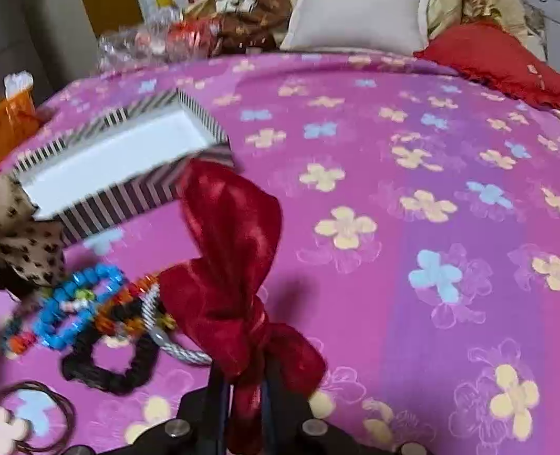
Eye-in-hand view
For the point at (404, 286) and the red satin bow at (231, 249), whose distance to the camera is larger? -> The point at (404, 286).
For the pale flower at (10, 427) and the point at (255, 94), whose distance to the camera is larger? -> The point at (255, 94).
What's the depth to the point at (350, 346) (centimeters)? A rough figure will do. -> 16 cm.
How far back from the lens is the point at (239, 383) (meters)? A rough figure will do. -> 0.10 m.
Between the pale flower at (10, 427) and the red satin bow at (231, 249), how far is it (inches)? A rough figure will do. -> 7 in.
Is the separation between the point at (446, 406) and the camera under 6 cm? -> Nope.
